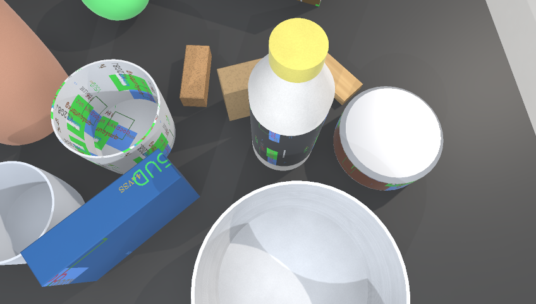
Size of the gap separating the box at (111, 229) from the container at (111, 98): 17 millimetres
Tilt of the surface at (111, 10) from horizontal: 88°
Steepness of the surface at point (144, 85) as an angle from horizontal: 87°
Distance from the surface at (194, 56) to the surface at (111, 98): 83 millimetres
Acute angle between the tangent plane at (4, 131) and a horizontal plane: 86°
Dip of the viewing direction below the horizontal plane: 73°
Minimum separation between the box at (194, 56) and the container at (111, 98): 13 millimetres
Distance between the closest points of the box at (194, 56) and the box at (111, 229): 64 millimetres
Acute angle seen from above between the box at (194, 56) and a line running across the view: 88°
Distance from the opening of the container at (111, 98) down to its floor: 60 millimetres
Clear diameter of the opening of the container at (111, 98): 76 millimetres
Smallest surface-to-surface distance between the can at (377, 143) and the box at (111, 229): 123 millimetres
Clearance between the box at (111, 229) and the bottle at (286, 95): 60 millimetres
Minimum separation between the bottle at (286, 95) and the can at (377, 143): 18 millimetres
